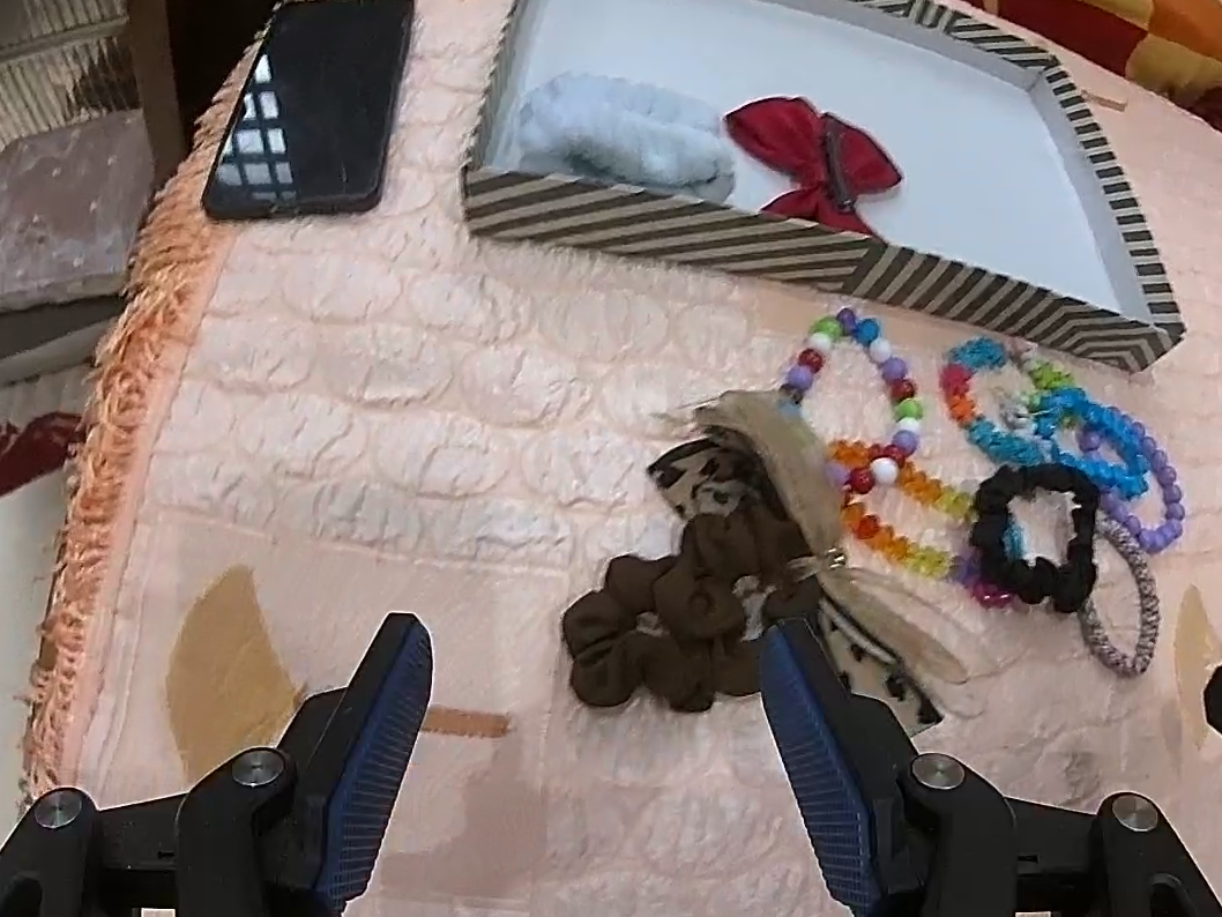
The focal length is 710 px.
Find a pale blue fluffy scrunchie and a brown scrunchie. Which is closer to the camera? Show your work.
Pale blue fluffy scrunchie: at (579, 122), depth ≈ 22.5 cm
Brown scrunchie: at (701, 655), depth ≈ 18.6 cm
Comparison: 18.6 < 22.5
Closer to the camera: brown scrunchie
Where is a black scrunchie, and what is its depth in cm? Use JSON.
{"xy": [1066, 582], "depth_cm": 21.0}
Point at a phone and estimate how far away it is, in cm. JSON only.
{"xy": [315, 112], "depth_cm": 26.2}
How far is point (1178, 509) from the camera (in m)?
0.243
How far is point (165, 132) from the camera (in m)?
0.391
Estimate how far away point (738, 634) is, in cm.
19.4
